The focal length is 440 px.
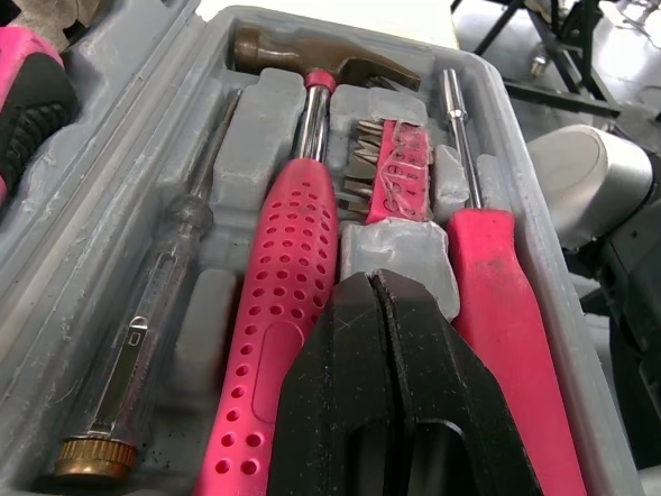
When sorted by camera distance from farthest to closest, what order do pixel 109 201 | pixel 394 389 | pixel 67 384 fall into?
pixel 109 201 > pixel 67 384 > pixel 394 389

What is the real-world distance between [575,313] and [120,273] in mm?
113

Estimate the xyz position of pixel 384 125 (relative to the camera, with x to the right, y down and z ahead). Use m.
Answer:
(0.018, -0.042, 0.152)

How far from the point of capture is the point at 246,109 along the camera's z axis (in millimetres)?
148

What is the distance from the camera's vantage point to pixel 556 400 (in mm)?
92

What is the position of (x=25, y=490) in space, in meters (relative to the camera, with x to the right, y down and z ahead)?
(-0.051, 0.040, 0.073)

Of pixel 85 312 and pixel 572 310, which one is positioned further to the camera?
pixel 572 310

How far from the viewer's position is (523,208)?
146 mm

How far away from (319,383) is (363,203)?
82mm

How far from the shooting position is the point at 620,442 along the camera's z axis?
0.300 feet

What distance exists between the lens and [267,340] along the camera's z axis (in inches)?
3.64

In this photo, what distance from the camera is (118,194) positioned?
0.11m

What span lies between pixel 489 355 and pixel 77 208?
10.1 centimetres

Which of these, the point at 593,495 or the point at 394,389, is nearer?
the point at 394,389

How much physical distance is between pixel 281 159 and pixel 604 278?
0.768ft

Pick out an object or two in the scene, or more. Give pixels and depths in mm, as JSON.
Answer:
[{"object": "hammer", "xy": [291, 241], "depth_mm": 109}]

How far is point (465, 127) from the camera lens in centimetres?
18.1

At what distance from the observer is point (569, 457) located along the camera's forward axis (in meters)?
0.09
